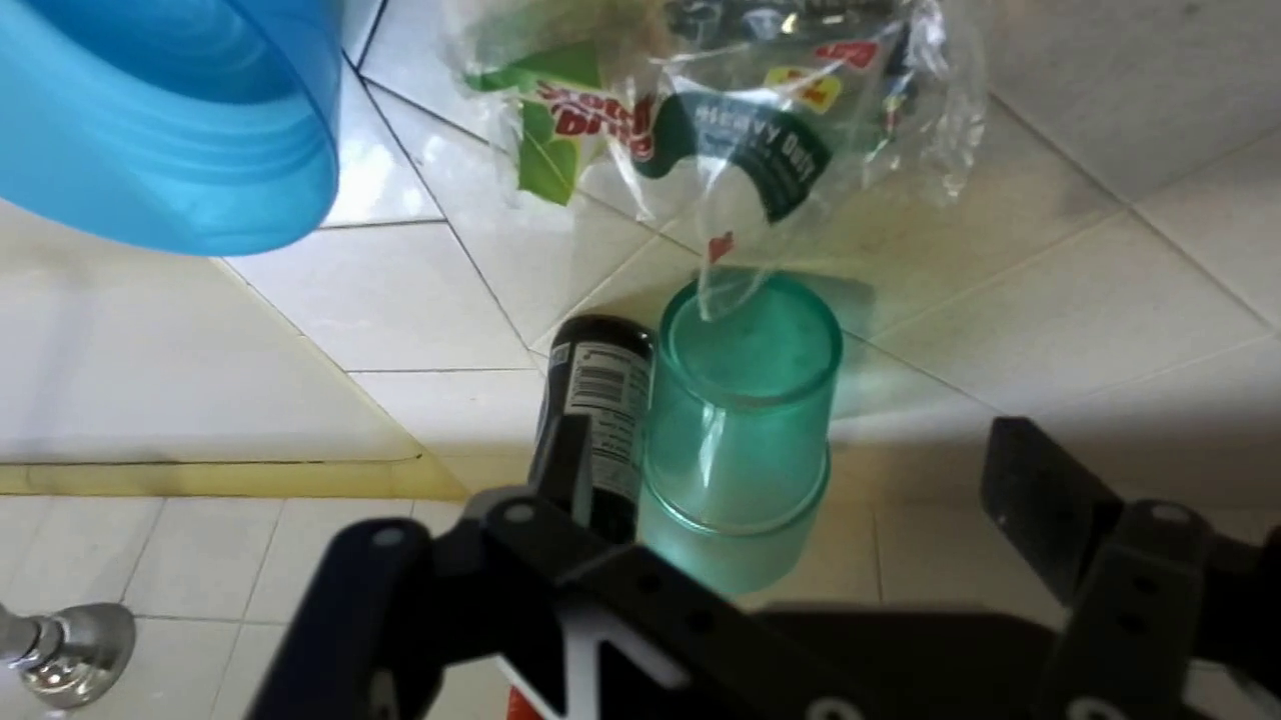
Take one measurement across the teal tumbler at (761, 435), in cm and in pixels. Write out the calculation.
True size ≈ 7.0 cm
Opposite edges: (646, 423), (825, 442)
Size in the image = √((825 − 646)² + (442 − 423)²) = 180 px
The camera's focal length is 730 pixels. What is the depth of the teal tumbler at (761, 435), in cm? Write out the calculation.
Distance = focal length × true size / size in the image = 730 × 7.0 / 180 = 28.4 cm
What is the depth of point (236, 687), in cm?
47.9
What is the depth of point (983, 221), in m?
0.248
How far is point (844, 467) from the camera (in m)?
0.431
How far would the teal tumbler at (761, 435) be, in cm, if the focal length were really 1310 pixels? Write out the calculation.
Distance = focal length × true size / size in the image = 1310 × 7.0 / 180 = 50.9 cm
